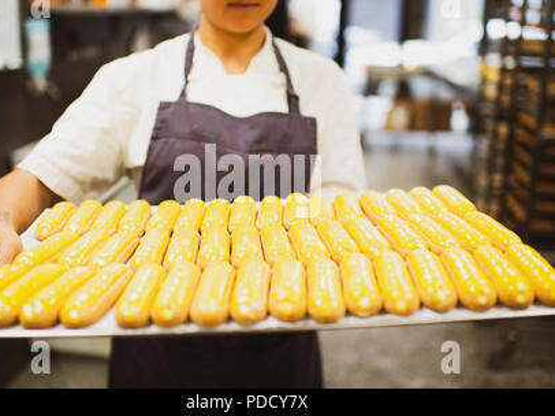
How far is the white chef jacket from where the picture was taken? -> Roughly 1.51 metres.
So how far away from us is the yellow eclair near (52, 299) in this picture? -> Roughly 1.10 metres.
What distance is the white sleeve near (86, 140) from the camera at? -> Roughly 1.44 metres.
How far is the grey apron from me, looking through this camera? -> Roughly 1.48 metres.
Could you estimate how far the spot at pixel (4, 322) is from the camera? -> Roughly 1.09 metres.
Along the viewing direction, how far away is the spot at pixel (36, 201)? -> Roughly 1.39 metres.
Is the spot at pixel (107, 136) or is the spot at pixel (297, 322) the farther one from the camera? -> The spot at pixel (107, 136).
